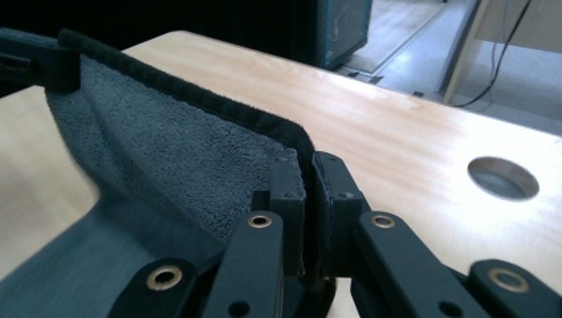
- For this image, determine the depth of pixel [548, 249]. In cm, please. Roughly is fine.
- 19 centimeters
- What distance separates pixel [426, 153] from the camera, in cm? Roughly is fine.
- 26 centimeters
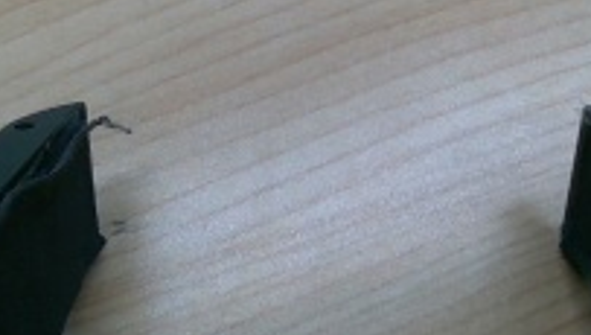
- For this image, determine the depth of pixel [423, 313]. In cm, please. Roughly is fine.
- 10 centimeters
- What distance separates pixel [208, 158] from the camera, in cm? Roughly is fine.
- 11 centimeters
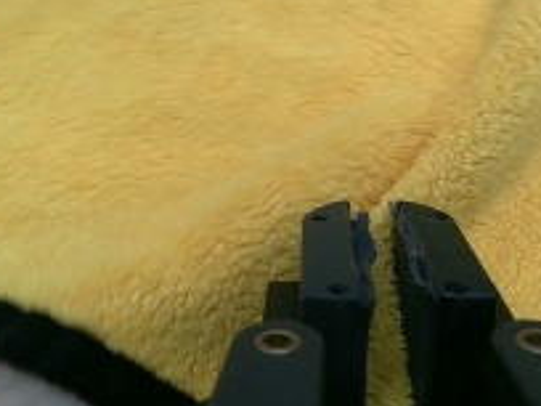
- For this image, determine the depth of pixel [51, 317]. In cm, please. Roughly is fine.
- 10 centimeters
- What distance separates pixel [224, 189] from the camera, in cm? Roughly is fine.
- 12 centimeters
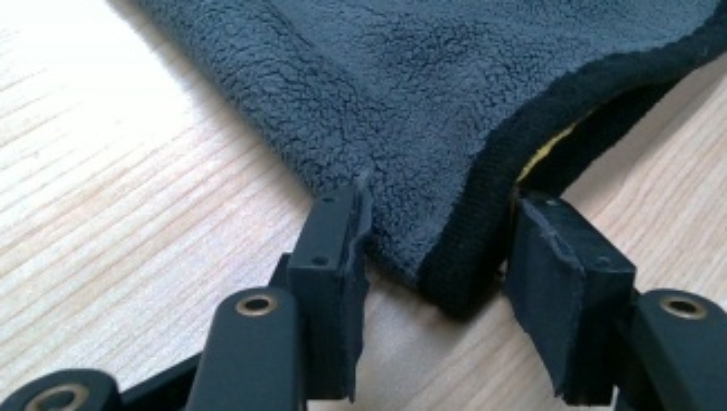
- For this image, determine the depth of pixel [92, 161]. In cm, please. Roughly is fine.
- 13 centimeters
- What distance separates pixel [365, 400] from the camera, in cm? Roughly is fine.
- 10 centimeters
